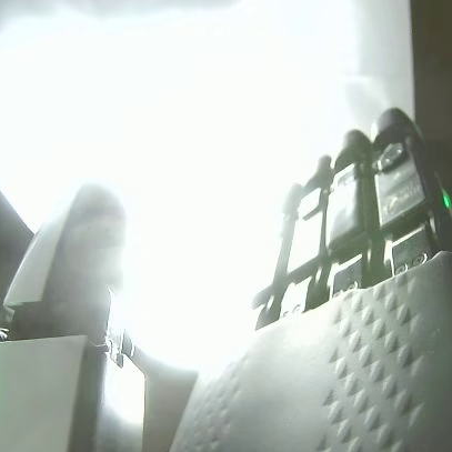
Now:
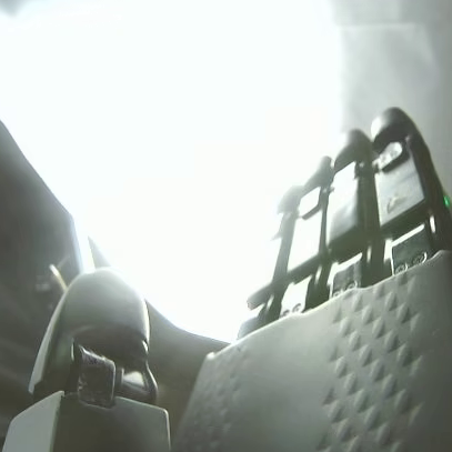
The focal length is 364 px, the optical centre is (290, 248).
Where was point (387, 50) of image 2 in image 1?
[348, 96]
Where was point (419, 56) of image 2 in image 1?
[376, 103]
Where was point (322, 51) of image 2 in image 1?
[291, 93]
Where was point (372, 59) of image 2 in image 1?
[336, 103]
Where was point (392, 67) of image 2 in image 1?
[353, 111]
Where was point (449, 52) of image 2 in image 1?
[402, 101]
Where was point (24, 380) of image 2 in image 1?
out of view
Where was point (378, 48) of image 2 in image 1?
[341, 94]
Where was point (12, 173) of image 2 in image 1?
out of view
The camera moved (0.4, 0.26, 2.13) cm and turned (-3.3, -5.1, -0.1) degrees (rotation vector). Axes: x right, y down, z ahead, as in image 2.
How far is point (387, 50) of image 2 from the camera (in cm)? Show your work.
Same point in image 1: (348, 96)
Lens distortion: small
Without the rotation = (348, 96) rotated by (3.3, 5.1, 0.1) degrees = (384, 68)
Disparity in y = 68 - 50 = 18 px
Pixels from centre = 68 - 248 = -180 px
Depth = (focal length * move down - pixels from centre * move ahead) / disparity = (364 * 0.26 - (-180) * 2.13) / 18 = (94.64 - (-383.4)) / 18 = 478.04 / 18 = 26.6 cm
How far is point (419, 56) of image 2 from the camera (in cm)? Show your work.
Same point in image 1: (376, 103)
Lens distortion: small
Without the rotation = (376, 103) rotated by (3.3, 5.1, 0.1) degrees = (414, 74)
Disparity in y = 74 - 56 = 18 px
Pixels from centre = 74 - 248 = -174 px
Depth = (focal length * move down - pixels from centre * move ahead) / disparity = (364 * 0.26 - (-174) * 2.13) / 18 = (94.64 - (-370.62)) / 18 = 465.26 / 18 = 25.8 cm
